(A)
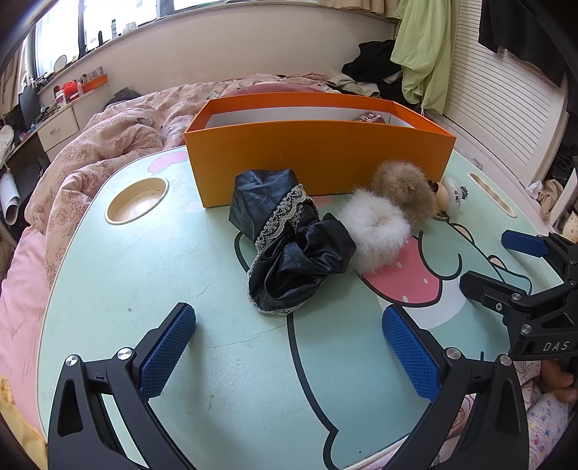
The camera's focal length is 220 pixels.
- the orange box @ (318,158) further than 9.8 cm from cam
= yes
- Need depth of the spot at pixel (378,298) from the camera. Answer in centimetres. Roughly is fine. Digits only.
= 12
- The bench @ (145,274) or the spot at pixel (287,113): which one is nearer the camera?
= bench @ (145,274)
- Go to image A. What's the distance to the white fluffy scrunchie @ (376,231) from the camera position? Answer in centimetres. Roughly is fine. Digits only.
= 12
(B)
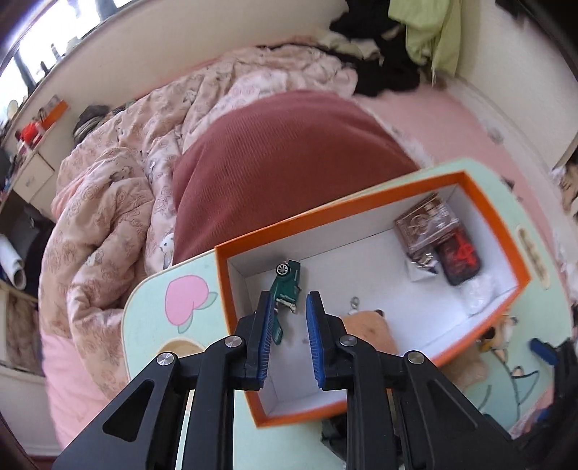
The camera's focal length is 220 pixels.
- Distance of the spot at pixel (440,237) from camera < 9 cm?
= no
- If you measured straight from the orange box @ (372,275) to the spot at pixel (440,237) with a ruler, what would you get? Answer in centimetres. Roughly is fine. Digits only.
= 7
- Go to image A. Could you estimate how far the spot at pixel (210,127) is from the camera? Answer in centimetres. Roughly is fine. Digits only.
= 20
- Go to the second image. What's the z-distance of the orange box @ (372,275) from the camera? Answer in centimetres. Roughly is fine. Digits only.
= 19
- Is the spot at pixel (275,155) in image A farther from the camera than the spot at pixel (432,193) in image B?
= no
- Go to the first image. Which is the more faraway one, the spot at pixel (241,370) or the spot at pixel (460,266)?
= spot at pixel (460,266)
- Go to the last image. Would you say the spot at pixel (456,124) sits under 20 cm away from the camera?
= no
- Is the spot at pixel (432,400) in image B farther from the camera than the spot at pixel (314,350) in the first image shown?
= no
